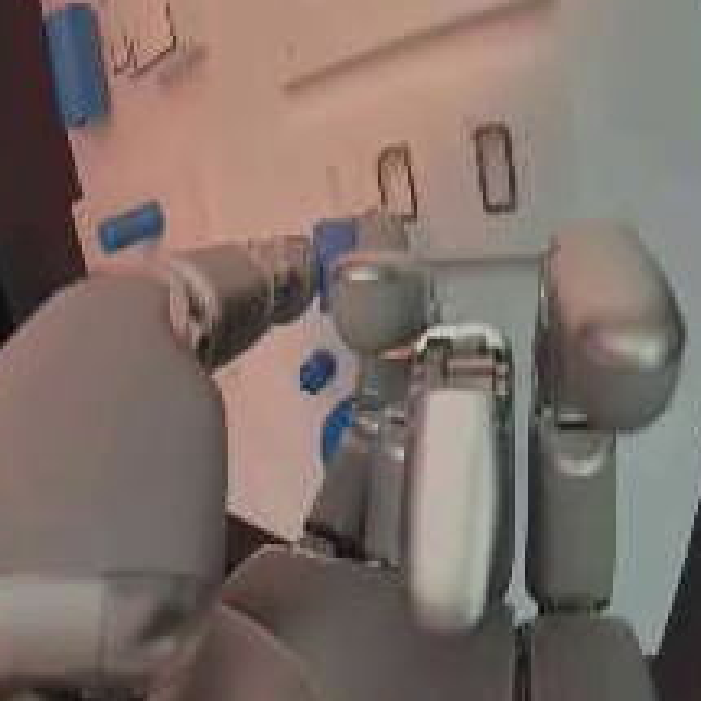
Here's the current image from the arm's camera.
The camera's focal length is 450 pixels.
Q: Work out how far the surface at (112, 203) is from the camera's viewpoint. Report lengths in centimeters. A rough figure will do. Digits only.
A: 28
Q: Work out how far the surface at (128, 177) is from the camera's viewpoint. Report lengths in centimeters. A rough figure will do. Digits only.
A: 26
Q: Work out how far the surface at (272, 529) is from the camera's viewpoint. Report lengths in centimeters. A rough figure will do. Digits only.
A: 30
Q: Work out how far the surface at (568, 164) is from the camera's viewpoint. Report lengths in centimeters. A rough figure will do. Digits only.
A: 13
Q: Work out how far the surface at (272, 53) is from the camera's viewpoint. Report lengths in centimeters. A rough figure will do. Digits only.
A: 17
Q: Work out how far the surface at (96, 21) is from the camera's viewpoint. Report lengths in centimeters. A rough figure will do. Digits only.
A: 22
